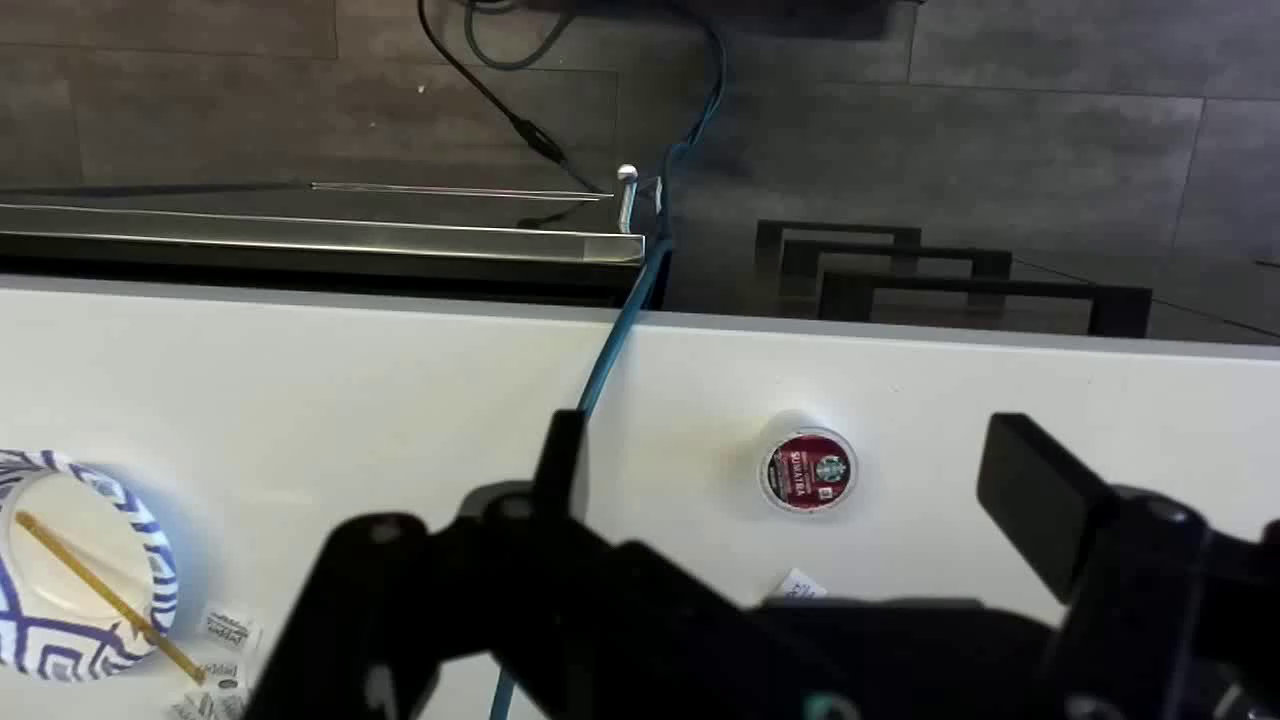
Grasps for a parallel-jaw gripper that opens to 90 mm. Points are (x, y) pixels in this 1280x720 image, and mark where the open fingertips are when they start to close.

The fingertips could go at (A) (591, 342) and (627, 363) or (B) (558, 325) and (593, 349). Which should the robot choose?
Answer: A

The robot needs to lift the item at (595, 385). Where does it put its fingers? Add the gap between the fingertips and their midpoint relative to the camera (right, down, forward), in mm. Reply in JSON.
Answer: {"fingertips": [[587, 332], [636, 358]], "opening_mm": 30, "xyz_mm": [-18, -10, 393]}

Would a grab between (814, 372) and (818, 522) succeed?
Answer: Yes

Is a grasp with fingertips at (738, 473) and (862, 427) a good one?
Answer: Yes

